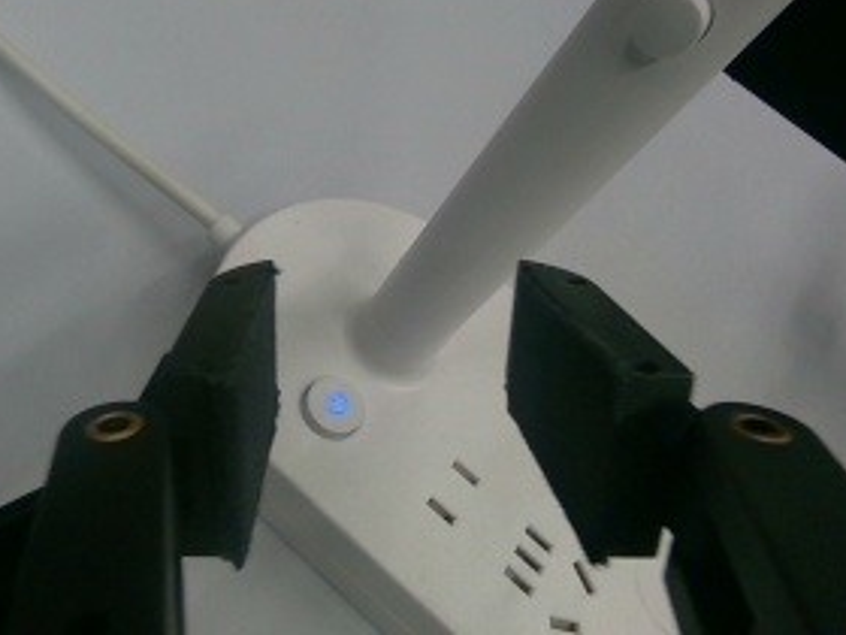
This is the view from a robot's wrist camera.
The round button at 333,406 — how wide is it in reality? 1.5 centimeters
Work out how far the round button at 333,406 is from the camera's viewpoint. 16.0 centimeters
